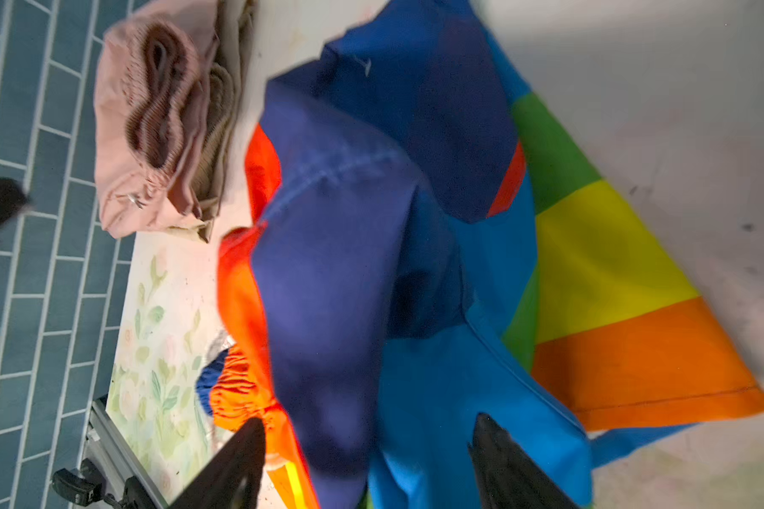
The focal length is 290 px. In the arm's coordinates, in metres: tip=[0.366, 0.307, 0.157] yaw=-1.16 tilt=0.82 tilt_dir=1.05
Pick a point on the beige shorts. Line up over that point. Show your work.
Beige shorts: at (222, 110)
Where the gripper would land: (459, 364)
Error right in the picture ≈ -0.271 m
Error up in the picture ≈ 0.272 m
Picture right, in the arm's axes = (cos(yaw), sin(yaw)) = (cos(-1.16), sin(-1.16)) = (0.399, -0.917)
Picture up, in the arm's axes = (-sin(yaw), cos(yaw)) = (0.917, 0.399)
Move = error right × picture right + error up × picture up = -0.271 × (0.399, -0.917) + 0.272 × (0.917, 0.399) = (0.141, 0.357) m
New position = tip + move = (0.366, 0.307) + (0.141, 0.357) = (0.507, 0.664) m
Distance to move = √(0.141² + 0.357²) = 0.384 m
Lined up before moving (within 0.02 m)? 0.384 ≥ 0.02, so no
